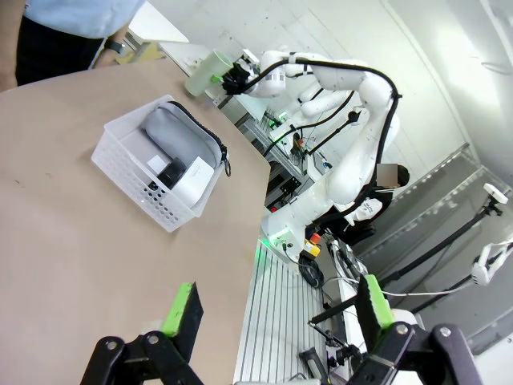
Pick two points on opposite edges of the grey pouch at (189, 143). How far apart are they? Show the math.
Real span ≈ 8.6 cm
Endpoints: (178, 157), (204, 127)
Span in pixels = √((204 − 178)² + (157 − 127)²) = 40 px
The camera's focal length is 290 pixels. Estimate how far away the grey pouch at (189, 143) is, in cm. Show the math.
Distance = focal length × real span ÷ span in pixels = 290 × 8.6 ÷ 40 = 62.4 cm
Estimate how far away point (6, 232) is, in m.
0.253
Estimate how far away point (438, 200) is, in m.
3.164
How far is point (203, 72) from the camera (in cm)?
90.1
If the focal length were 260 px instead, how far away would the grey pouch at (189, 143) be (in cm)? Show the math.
Distance = focal length × real span ÷ span in pixels = 260 × 8.6 ÷ 40 = 55.9 cm
